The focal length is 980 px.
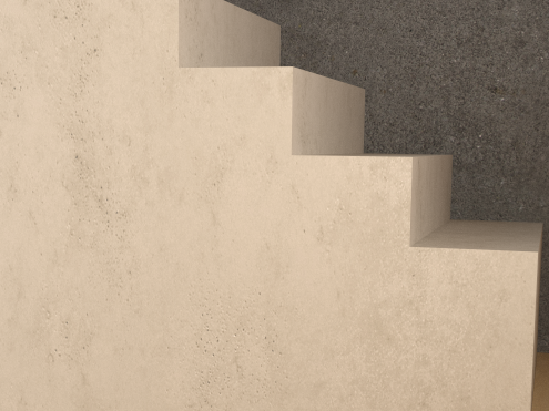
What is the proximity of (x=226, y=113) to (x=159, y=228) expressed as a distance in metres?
0.29

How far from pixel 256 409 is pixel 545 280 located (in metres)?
1.01

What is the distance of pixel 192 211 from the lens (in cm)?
211

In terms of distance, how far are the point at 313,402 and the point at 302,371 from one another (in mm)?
70

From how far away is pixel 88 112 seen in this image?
7.09ft

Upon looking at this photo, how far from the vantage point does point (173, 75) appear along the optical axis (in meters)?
2.10

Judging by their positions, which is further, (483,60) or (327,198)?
(483,60)

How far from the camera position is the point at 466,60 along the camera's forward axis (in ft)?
8.93

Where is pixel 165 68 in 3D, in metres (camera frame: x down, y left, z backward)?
(-0.29, 0.23, -2.11)

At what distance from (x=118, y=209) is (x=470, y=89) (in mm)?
1095

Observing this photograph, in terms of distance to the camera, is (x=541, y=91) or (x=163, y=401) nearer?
(x=163, y=401)

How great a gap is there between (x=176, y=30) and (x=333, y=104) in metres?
0.49

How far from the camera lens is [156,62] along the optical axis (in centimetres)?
211

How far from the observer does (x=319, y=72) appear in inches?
112

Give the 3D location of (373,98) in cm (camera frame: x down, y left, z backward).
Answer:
(-30, -28, -280)

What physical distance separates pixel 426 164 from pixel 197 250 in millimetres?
542

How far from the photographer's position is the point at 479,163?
2725 millimetres

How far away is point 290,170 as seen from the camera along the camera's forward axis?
205cm

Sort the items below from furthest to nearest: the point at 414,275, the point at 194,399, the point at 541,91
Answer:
the point at 541,91
the point at 194,399
the point at 414,275

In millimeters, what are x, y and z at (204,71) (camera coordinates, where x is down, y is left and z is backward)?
(-280, 147, -2083)

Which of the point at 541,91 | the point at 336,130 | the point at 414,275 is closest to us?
the point at 414,275

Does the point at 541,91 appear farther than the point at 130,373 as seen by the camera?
Yes

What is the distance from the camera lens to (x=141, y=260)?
7.05ft
